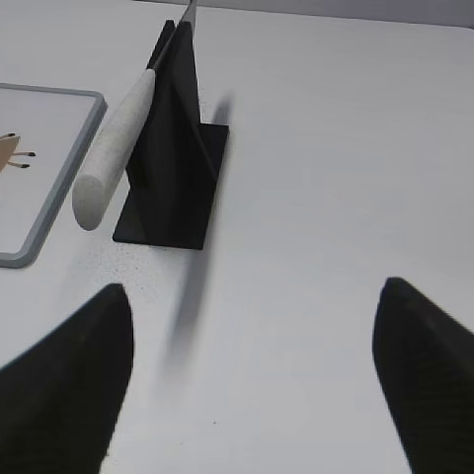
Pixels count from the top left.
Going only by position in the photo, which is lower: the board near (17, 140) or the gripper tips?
the gripper tips

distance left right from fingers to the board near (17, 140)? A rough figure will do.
23 cm to the left

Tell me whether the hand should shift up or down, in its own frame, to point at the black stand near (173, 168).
down

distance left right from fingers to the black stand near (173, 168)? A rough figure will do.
6 cm to the left

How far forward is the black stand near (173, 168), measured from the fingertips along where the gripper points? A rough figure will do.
around 28 cm

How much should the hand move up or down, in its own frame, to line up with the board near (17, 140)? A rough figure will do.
5 cm down

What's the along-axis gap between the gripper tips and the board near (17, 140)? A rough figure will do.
around 37 cm

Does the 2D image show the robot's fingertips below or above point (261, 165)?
below

